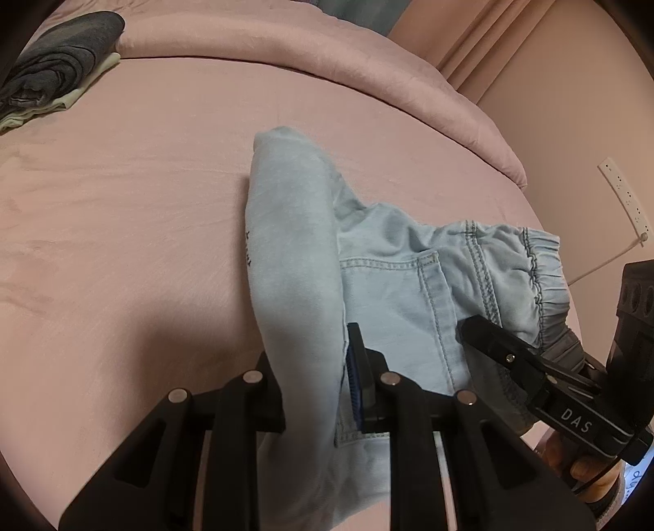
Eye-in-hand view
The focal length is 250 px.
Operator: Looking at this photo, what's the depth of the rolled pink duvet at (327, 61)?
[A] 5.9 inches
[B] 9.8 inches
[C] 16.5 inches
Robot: [B]
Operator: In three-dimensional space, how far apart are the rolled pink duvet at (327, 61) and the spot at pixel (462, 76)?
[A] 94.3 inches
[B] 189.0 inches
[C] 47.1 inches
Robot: [C]
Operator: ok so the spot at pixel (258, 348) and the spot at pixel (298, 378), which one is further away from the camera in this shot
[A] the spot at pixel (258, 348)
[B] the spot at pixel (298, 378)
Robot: [A]
